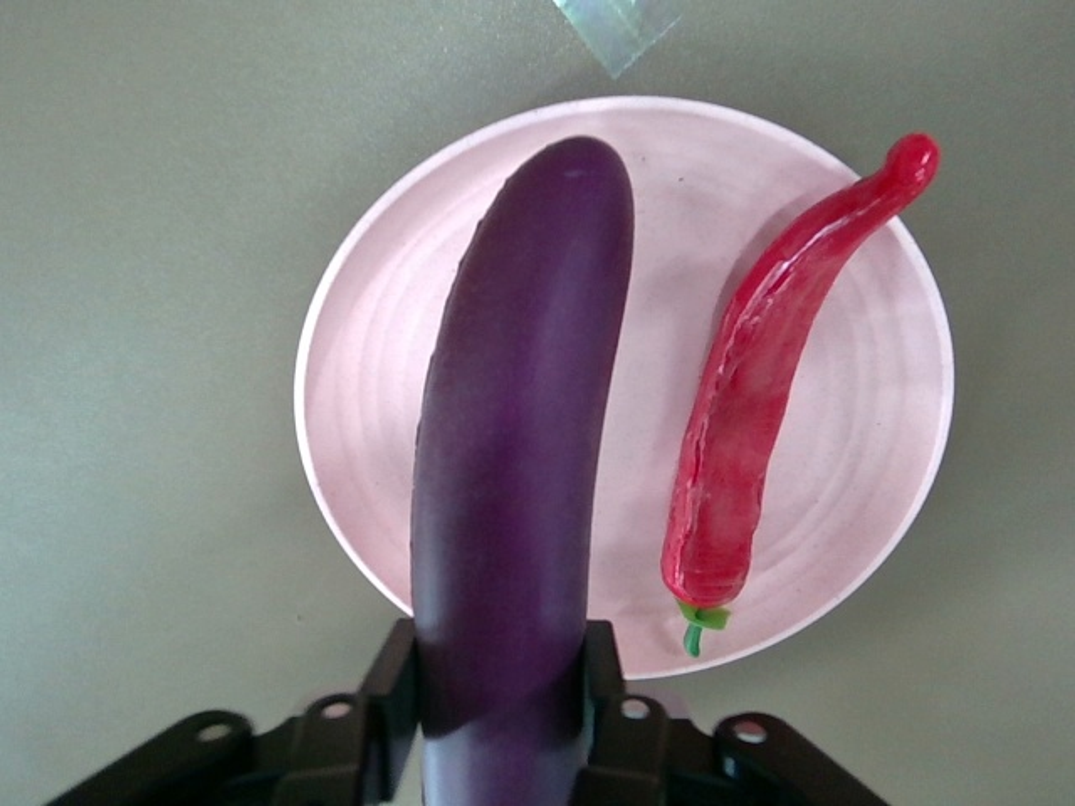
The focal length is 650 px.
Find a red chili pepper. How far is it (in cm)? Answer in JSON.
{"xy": [755, 418], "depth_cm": 19.4}
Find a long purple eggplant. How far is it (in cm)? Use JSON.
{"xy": [521, 418], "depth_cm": 12.4}
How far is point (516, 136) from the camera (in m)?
0.161
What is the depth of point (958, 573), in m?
0.247
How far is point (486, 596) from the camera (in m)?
0.127
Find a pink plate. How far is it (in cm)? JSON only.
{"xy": [380, 387], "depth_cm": 21.0}
